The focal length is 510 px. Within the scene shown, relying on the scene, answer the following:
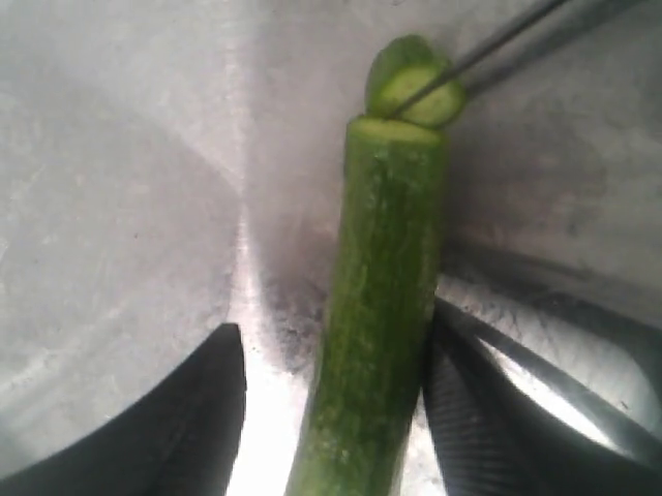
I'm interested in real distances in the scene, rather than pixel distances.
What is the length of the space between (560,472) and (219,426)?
0.06 metres

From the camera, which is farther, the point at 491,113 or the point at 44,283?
the point at 44,283

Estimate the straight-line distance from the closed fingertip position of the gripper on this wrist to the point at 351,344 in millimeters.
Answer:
21

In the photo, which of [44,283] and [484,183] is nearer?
[484,183]

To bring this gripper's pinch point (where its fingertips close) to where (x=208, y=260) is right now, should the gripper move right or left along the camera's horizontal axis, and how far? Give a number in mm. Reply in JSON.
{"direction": "left", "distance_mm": 32}

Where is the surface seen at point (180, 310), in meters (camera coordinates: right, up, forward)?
(-0.039, -0.022, 0.132)

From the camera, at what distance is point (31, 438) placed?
5.93 inches

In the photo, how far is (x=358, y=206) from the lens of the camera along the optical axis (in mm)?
100

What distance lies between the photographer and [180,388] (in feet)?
0.28

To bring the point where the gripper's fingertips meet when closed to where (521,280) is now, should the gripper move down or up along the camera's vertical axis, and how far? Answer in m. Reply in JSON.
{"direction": "up", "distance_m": 0.020}

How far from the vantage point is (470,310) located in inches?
4.54

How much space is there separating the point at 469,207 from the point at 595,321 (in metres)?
0.04

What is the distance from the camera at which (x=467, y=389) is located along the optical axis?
8.8cm

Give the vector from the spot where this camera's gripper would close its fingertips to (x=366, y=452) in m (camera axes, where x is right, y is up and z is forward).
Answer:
(0.006, -0.013, -0.019)

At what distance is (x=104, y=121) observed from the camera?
131 millimetres

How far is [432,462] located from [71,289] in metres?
0.10

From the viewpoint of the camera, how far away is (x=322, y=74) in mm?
115

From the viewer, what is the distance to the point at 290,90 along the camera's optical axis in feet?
0.39

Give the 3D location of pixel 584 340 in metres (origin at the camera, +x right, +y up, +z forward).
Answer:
(0.054, -0.025, 0.109)

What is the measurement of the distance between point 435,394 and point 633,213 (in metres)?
0.05

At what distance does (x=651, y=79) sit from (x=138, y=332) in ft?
0.43

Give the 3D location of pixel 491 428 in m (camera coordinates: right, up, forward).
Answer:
(0.024, -0.030, 0.076)

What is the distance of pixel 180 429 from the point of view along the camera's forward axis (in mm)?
75

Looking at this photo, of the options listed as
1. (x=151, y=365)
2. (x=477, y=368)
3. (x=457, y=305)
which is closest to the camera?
(x=477, y=368)

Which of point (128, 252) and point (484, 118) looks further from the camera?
point (128, 252)

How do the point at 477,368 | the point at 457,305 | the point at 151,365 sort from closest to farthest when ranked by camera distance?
the point at 477,368, the point at 457,305, the point at 151,365
